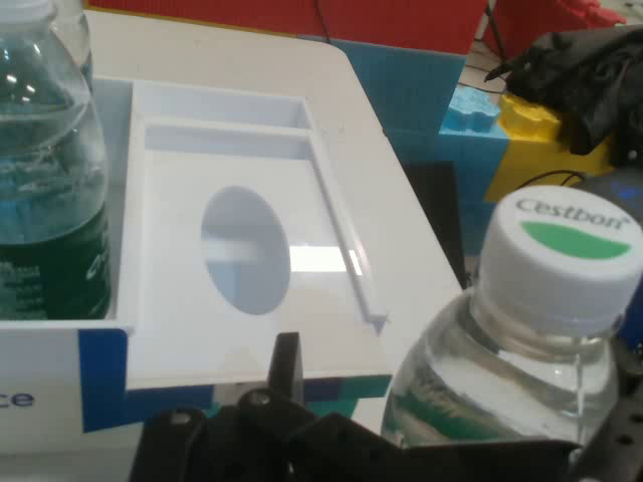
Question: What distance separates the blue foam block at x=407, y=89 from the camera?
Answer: 1.060 m

